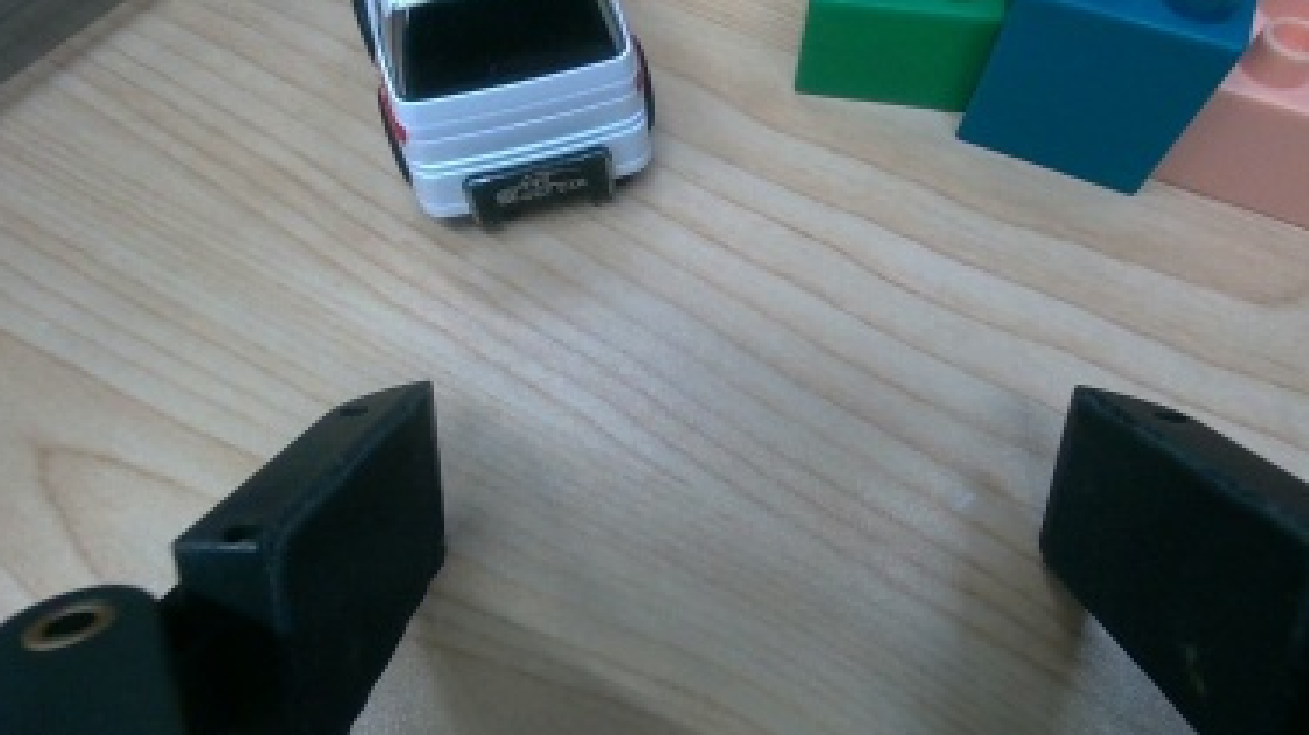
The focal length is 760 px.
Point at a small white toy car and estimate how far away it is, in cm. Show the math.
Position in the image: (505, 54)
Edge pixels: (384, 111), (643, 52)
Apparent size = √((643 − 384)² + (111 − 52)²) = 266 px
Real size ≈ 3.8 cm
Distance from the camera = focal length × real size ÷ apparent size = 760 × 3.8 ÷ 266 = 10.9 cm
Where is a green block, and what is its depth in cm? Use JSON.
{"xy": [901, 29], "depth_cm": 12.6}
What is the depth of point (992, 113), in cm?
12.9
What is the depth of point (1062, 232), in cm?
12.5
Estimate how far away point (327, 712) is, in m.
0.065
